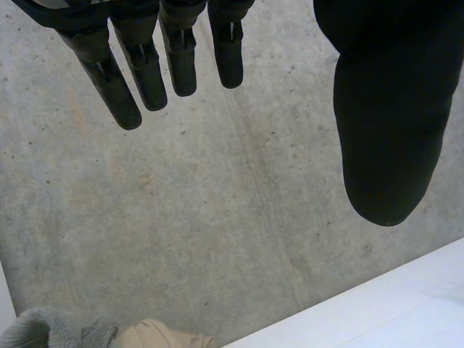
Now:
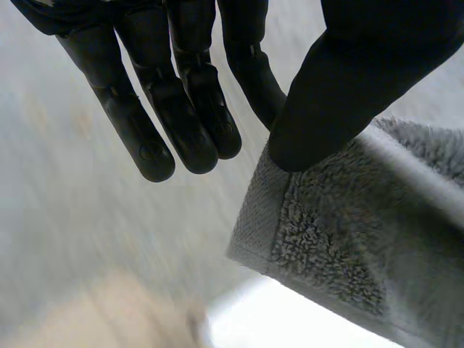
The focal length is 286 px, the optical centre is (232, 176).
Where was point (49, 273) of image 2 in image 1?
[105, 290]
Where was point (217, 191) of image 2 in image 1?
[238, 246]
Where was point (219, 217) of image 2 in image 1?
[236, 267]
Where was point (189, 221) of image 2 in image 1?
[212, 267]
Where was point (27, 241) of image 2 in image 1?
[94, 263]
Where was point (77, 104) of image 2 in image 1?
[144, 167]
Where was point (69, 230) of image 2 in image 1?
[124, 260]
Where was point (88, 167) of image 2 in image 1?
[144, 215]
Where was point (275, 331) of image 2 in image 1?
out of view
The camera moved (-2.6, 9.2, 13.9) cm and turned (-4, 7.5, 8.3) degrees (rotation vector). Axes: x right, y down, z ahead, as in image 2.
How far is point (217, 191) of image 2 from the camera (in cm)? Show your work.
Match in image 1: (238, 246)
Lens distortion: small
Without the rotation = (238, 246) rotated by (4, -7.5, -8.3) degrees = (209, 227)
Disparity in y = 227 - 191 = 36 px
Pixels from centre = 227 - 176 = 51 px
Depth = (focal length × move down - pixels from centre × move ahead) / disparity = (286 × 9.2 - 51 × 13.9) / 36 = (2631.2 - 708.9) / 36 = 1922.3 / 36 = 53.4 cm
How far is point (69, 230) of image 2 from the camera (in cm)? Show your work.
Match in image 1: (124, 260)
Lens distortion: small
Without the rotation = (124, 260) rotated by (4, -7.5, -8.3) degrees = (94, 261)
Disparity in y = 261 - 230 = 31 px
Pixels from centre = 261 - 176 = 85 px
Depth = (focal length × move down - pixels from centre × move ahead) / disparity = (286 × 9.2 - 85 × 13.9) / 31 = (2631.2 - 1181.5) / 31 = 1449.7 / 31 = 46.8 cm
